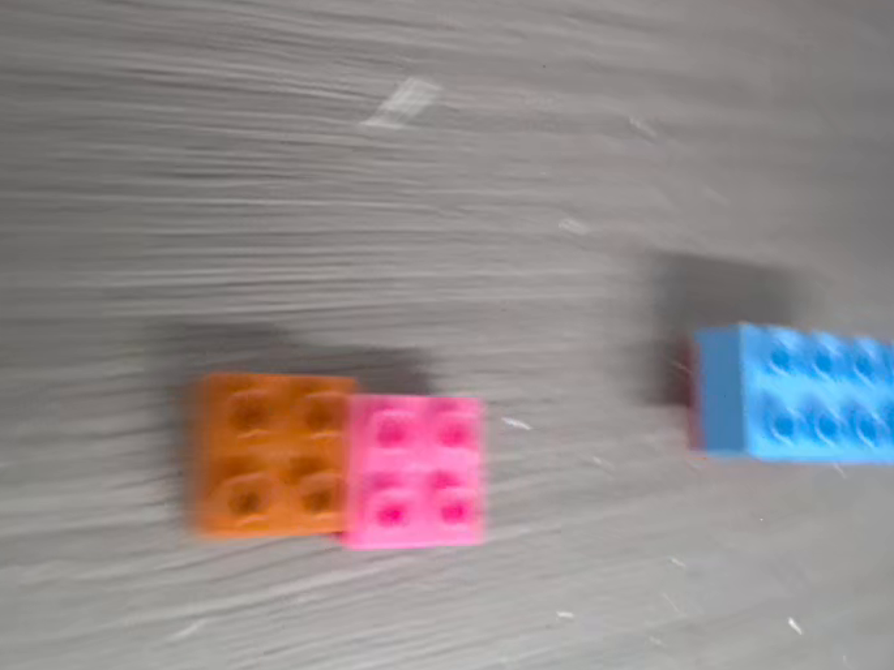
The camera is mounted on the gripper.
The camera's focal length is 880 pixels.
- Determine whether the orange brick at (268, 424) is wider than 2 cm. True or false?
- True
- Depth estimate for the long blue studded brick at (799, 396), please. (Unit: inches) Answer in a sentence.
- Looking through the camera, the long blue studded brick at (799, 396) is about 9.1 in away.
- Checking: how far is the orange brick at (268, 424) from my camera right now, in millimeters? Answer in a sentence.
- The estimated depth of the orange brick at (268, 424) from the camera is 187 mm.
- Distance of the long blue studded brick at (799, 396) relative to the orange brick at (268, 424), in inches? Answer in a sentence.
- Measured point to point, the orange brick at (268, 424) and the long blue studded brick at (799, 396) are 5.5 in apart.
